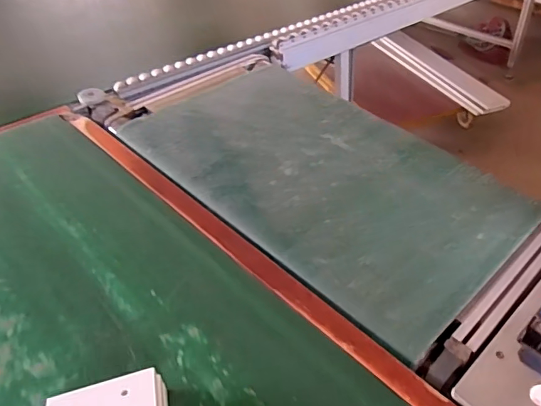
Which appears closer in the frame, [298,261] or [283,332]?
[283,332]

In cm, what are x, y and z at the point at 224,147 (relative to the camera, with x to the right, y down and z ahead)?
(-9.2, -12.3, 106.2)

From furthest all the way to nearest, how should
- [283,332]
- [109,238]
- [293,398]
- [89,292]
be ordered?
1. [109,238]
2. [89,292]
3. [283,332]
4. [293,398]

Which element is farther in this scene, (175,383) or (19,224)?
(19,224)

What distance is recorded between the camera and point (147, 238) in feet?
2.937

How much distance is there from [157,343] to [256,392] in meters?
0.170

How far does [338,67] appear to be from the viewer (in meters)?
1.832

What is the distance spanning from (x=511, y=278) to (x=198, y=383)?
0.516 meters

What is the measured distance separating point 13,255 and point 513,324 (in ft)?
2.753

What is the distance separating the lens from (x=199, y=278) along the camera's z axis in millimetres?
804

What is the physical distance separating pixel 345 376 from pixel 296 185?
0.416 m

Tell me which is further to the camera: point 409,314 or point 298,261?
point 298,261

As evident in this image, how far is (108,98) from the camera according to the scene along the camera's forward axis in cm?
132.4

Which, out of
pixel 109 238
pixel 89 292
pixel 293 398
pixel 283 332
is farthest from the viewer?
pixel 109 238

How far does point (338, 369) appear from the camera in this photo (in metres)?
0.645

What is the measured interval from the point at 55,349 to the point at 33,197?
1.276ft

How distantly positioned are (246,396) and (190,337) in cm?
13.2

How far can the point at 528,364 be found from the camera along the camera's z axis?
648mm

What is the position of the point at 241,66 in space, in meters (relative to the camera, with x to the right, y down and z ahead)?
(-0.074, -0.394, 1.382)

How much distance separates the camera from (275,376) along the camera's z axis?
65.5 cm

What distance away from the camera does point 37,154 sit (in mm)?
1117

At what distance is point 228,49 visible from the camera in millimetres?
1522

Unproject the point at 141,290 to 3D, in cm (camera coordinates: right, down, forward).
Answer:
(-20.0, 14.0, 80.1)
